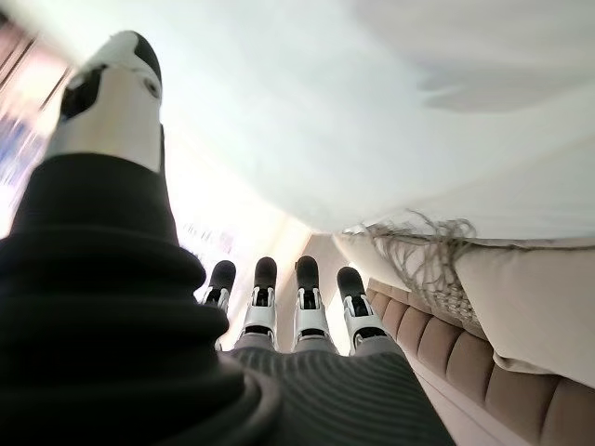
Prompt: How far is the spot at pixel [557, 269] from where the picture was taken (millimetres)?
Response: ~508 mm

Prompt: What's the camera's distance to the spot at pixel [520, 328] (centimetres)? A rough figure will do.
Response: ~63 cm

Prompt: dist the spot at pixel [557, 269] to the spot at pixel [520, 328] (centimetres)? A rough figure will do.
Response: ~19 cm

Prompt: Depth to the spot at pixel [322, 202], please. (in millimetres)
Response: ~753 mm

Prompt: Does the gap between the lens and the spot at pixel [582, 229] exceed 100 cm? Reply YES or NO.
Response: NO

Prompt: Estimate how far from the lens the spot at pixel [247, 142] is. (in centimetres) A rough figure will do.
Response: ~61 cm

